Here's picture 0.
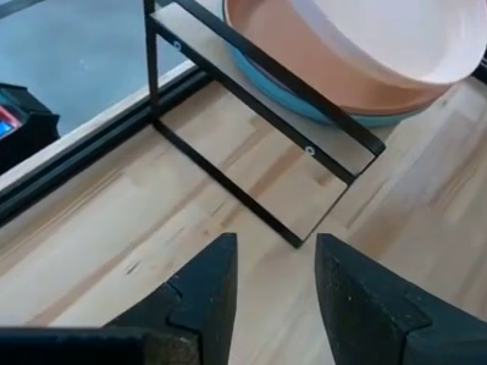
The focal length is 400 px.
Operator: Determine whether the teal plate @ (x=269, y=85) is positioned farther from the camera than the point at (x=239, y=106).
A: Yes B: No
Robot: B: No
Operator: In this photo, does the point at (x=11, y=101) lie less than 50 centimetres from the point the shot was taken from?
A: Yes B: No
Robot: B: No
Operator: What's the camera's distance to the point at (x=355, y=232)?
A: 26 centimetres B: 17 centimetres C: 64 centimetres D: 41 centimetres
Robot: D: 41 centimetres
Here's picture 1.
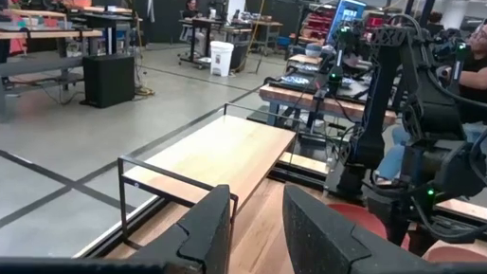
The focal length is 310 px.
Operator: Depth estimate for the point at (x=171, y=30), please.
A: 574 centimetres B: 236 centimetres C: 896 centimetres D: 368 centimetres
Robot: A: 574 centimetres
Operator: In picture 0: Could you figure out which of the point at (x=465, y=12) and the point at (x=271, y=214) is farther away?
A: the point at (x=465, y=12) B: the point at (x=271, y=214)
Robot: B: the point at (x=271, y=214)
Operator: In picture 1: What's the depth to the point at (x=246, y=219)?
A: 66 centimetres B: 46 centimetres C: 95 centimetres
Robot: A: 66 centimetres
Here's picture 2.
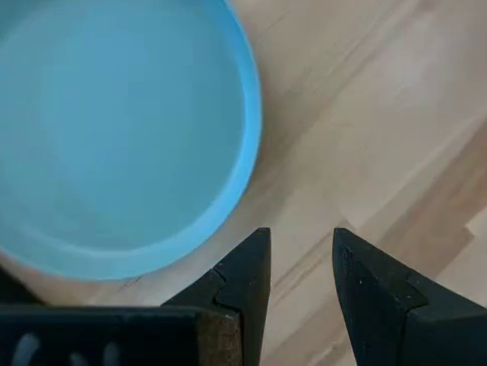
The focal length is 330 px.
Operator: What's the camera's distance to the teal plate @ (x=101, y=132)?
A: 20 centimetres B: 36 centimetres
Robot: A: 20 centimetres
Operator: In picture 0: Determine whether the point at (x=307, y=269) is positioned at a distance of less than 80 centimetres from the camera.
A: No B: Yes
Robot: B: Yes
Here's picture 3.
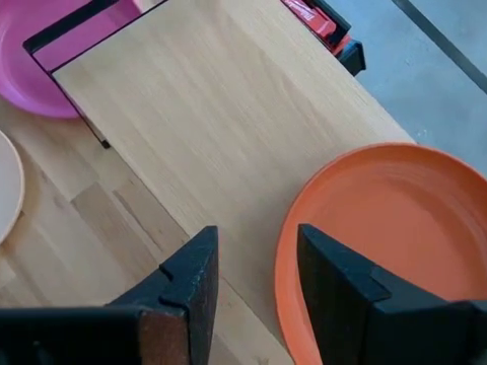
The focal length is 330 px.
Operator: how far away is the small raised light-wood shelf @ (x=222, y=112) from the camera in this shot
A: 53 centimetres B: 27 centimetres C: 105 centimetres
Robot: B: 27 centimetres
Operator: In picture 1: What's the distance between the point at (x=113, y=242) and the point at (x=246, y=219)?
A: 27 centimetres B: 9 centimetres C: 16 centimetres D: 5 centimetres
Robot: A: 27 centimetres
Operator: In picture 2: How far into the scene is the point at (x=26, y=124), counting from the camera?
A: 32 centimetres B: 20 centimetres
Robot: B: 20 centimetres
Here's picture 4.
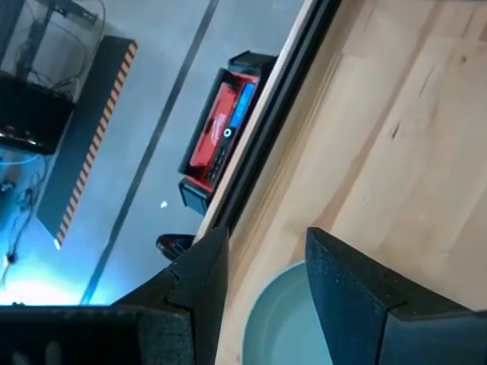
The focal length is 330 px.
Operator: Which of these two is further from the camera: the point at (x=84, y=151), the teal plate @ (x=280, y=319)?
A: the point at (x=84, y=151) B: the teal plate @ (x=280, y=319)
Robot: A: the point at (x=84, y=151)
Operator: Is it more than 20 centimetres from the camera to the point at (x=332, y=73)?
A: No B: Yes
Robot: B: Yes
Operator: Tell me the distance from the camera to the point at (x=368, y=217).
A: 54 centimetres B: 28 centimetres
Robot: B: 28 centimetres
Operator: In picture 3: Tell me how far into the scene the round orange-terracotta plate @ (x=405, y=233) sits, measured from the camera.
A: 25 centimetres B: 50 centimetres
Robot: A: 25 centimetres
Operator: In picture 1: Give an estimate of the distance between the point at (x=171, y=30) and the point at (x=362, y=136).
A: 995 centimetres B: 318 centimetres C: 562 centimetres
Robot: C: 562 centimetres
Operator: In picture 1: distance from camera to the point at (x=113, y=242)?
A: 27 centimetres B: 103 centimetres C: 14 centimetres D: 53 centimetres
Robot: D: 53 centimetres
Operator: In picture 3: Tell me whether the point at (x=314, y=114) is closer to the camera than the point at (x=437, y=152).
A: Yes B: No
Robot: B: No
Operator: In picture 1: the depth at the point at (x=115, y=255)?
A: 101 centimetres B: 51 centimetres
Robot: B: 51 centimetres
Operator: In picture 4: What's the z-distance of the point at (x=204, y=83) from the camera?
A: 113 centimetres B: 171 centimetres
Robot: B: 171 centimetres
